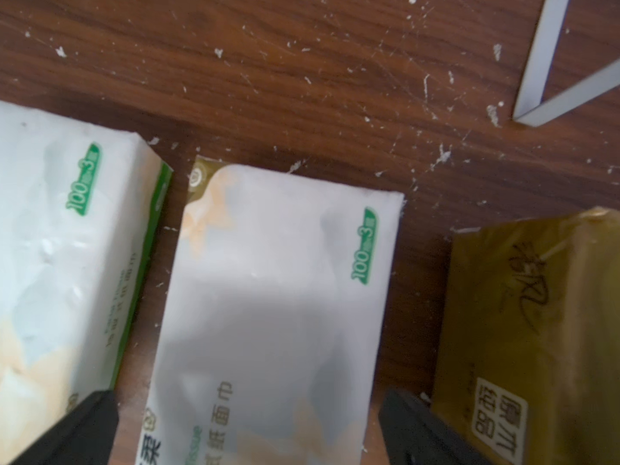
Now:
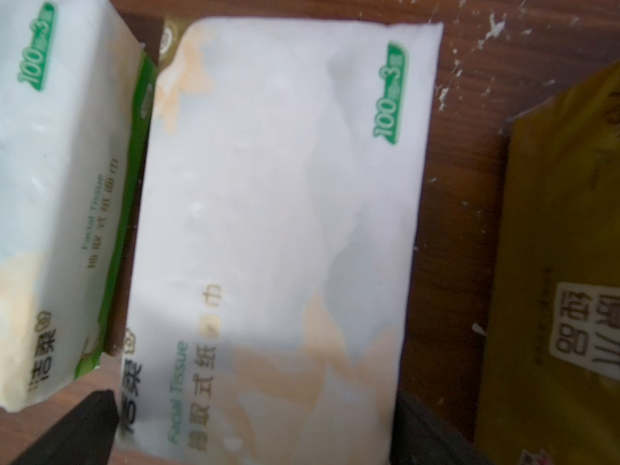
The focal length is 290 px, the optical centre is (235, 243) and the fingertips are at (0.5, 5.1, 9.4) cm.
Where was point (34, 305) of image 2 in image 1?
[67, 391]
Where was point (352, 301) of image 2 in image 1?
[330, 402]
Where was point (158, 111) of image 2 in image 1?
[186, 234]
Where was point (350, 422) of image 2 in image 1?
out of view
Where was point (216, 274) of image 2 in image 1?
[228, 376]
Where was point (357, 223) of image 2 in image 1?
[336, 344]
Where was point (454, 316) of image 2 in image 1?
[408, 385]
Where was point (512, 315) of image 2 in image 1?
[448, 392]
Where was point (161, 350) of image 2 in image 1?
[179, 432]
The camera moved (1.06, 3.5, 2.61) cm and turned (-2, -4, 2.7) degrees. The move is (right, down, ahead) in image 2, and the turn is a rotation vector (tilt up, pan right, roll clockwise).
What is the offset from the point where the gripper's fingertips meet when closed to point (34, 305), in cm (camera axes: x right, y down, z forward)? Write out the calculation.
Match in image 1: (67, 391)
Lens distortion: small, but non-square pixels can throw off triangulation
Depth ≈ 9.4 cm
Right of the camera = (x - centre x) × depth / focal length = (34 - 235) × 9.4 / 290 = -6.5 cm
Down from the camera = (y - centre y) × depth / focal length = (305 - 243) × 9.4 / 290 = 2.0 cm
Offset = (right, down, depth) - fingertips = (-6.5, 2.0, 9.4) - (0.5, 5.1, 9.4) = (-7.0, -3.1, 0.0) cm
Between the fingers? no
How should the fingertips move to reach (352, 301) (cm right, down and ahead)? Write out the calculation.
Match in image 1: (330, 402)
Lens distortion: small, but non-square pixels can throw off triangulation
Depth ≈ 8.2 cm
Right of the camera = (x - centre x) × depth / focal length = (352 - 235) × 8.2 / 290 = 3.3 cm
Down from the camera = (y - centre y) × depth / focal length = (301 - 243) × 8.2 / 290 = 1.6 cm
Offset = (right, down, depth) - fingertips = (3.3, 1.6, 8.2) - (0.5, 5.1, 9.4) = (2.8, -3.5, -1.2) cm
Between the fingers? no
